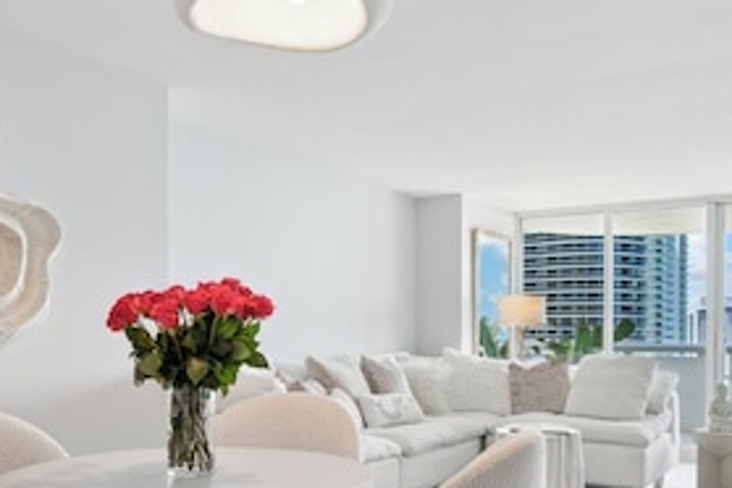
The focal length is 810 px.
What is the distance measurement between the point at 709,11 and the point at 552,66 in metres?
0.74

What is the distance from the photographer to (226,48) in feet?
11.3

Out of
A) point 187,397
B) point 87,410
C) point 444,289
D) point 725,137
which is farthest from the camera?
point 444,289

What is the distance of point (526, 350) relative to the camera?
715 cm

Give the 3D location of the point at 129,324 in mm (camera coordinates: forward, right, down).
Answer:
(1992, -581, 202)

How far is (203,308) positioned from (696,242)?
19.1 ft

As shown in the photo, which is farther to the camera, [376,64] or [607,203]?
[607,203]

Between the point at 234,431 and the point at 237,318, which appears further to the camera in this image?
the point at 234,431

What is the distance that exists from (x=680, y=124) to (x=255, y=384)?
270 cm

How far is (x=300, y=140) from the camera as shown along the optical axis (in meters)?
5.03

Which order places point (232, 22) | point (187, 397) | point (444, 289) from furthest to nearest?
point (444, 289) → point (232, 22) → point (187, 397)

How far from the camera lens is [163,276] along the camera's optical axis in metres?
3.78

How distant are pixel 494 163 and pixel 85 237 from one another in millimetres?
3058

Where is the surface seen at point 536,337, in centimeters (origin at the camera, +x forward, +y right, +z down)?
(736, 156, 87)

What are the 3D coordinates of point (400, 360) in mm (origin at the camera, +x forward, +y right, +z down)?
(5856, 249, 862)

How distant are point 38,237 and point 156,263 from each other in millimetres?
660

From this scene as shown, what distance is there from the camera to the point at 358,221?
633cm

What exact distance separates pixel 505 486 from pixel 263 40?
1.53 meters

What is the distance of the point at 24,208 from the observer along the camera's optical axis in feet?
10.3

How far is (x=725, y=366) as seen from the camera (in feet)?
21.7

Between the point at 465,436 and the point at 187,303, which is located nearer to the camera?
the point at 187,303

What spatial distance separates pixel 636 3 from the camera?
2.95 m

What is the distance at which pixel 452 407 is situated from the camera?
224 inches
